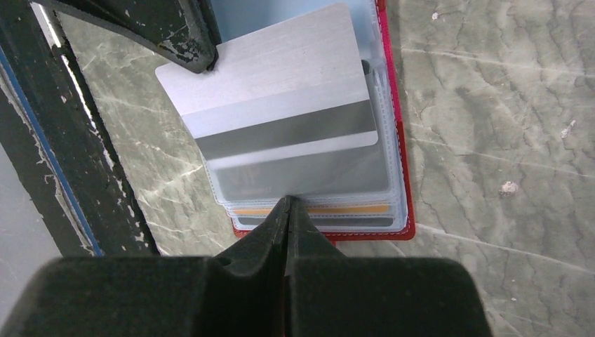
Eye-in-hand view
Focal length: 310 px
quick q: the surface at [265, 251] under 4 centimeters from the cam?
No
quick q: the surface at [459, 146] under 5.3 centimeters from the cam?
No
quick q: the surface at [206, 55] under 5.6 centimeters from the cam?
No
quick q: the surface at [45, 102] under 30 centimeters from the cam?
Yes
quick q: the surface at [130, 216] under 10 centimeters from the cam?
No
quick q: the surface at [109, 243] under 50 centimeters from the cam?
Yes
